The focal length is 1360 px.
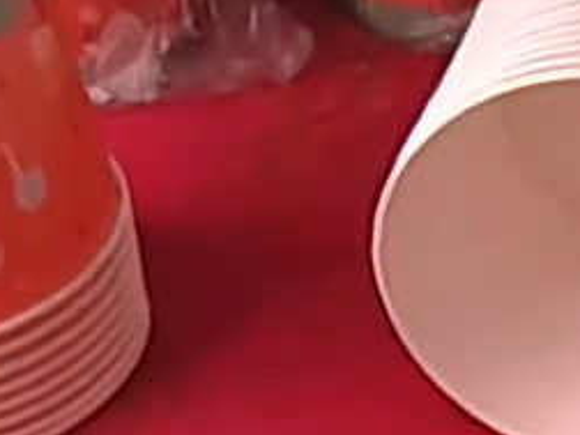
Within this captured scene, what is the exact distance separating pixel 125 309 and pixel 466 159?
0.524 feet

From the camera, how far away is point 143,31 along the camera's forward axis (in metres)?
0.74

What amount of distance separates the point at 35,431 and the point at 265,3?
1.085ft

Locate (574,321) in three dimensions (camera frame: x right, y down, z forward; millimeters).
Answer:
(119, 43, 574)

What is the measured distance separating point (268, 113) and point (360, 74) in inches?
2.31

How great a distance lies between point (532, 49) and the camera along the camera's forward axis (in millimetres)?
457

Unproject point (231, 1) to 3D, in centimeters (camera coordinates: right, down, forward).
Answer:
(-3.2, -11.9, 74.6)

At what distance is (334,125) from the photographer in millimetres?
740

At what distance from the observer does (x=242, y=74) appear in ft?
2.51

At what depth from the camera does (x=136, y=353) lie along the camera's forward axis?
571 mm

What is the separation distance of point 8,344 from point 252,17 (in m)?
0.31

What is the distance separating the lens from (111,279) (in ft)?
1.78

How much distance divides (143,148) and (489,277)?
23.6 cm

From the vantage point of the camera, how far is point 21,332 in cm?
51.3

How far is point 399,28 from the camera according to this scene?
0.80m

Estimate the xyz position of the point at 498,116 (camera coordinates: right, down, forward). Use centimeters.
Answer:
(9.0, -4.4, 59.2)

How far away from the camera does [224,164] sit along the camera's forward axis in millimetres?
721
